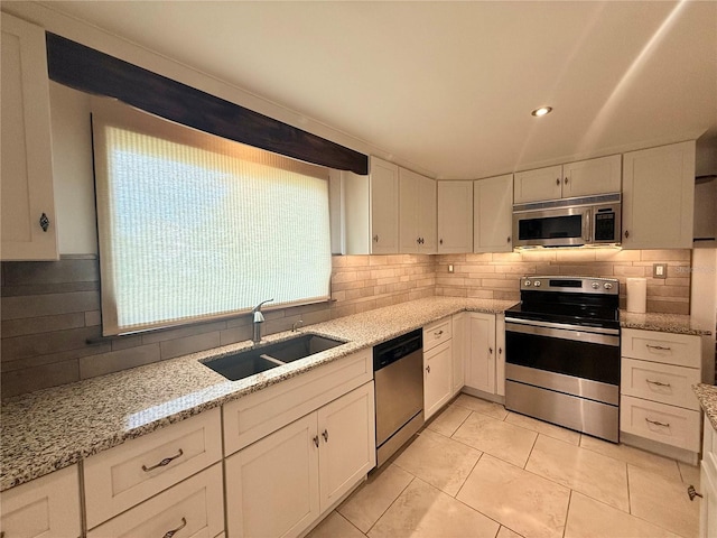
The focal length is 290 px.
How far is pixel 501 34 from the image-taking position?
3.73ft

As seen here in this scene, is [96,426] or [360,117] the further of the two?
[360,117]

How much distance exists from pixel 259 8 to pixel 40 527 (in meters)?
1.71

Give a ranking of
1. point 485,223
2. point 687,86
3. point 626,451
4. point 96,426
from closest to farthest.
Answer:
point 96,426, point 687,86, point 626,451, point 485,223

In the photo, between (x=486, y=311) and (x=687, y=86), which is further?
(x=486, y=311)

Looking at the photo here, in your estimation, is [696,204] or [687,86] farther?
[696,204]

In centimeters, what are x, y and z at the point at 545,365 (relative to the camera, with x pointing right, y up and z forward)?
(158, -82, 246)

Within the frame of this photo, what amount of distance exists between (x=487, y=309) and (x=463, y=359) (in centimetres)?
57

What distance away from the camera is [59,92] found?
1.20 meters

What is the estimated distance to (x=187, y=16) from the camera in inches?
41.0

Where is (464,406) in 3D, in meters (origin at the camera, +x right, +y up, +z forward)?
(1.02, -1.33, 2.80)

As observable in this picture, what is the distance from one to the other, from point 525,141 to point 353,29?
67.0 inches

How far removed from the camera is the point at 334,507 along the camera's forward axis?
1699 millimetres

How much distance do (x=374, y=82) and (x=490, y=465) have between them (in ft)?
8.22

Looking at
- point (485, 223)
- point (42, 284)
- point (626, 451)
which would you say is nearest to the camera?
point (42, 284)

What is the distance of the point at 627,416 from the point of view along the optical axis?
2150mm

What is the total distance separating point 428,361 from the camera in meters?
2.38

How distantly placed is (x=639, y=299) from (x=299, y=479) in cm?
293

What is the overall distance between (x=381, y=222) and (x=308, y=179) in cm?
68

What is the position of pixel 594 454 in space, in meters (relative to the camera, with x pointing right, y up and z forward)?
(1.71, -1.34, 2.10)

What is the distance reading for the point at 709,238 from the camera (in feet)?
7.06

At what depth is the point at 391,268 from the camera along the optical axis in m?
3.04

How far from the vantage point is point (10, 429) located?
0.90m
